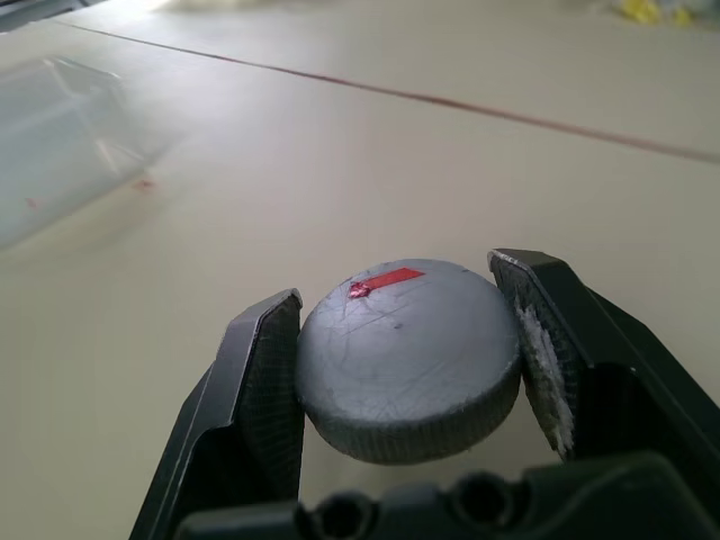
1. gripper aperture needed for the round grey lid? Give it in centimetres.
4.0
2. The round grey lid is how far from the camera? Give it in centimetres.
7.7
